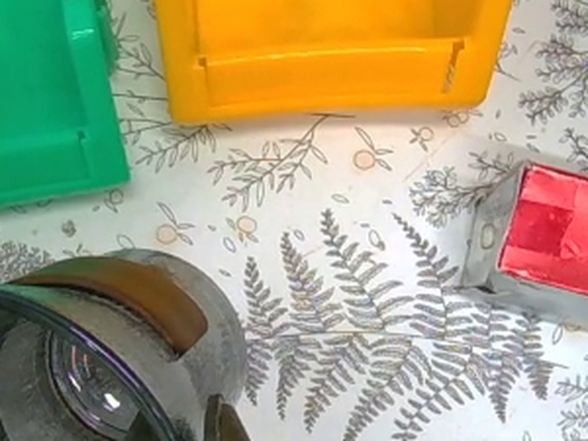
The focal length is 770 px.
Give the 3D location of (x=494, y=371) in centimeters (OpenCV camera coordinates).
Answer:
(8.3, 6.3, 32.7)

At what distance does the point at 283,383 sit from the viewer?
1.048 ft

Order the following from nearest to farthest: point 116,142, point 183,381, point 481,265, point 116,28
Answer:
point 183,381 → point 116,142 → point 481,265 → point 116,28

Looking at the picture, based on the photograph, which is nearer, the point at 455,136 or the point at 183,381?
the point at 183,381

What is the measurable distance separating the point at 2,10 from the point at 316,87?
0.138m

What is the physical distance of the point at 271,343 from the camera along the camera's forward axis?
321mm

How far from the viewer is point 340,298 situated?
1.068 feet

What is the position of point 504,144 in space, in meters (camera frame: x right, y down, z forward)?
(0.086, -0.030, 0.339)

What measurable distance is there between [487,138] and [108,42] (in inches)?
6.30

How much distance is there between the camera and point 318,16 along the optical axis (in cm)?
33.6

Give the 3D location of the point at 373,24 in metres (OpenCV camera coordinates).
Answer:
(0.031, -0.080, 0.337)

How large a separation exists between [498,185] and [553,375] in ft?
0.276

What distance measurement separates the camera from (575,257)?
11.38 inches

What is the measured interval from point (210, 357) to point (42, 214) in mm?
164

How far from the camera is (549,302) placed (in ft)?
0.998

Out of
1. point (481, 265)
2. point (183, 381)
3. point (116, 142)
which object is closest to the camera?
point (183, 381)

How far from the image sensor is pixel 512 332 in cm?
33.0

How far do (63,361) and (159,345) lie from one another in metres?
0.045

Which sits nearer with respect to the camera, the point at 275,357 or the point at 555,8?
the point at 275,357

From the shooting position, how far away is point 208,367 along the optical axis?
180mm

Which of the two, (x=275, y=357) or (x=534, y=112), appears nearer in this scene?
(x=275, y=357)

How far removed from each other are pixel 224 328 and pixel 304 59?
0.120 meters

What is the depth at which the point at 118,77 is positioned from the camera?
329mm
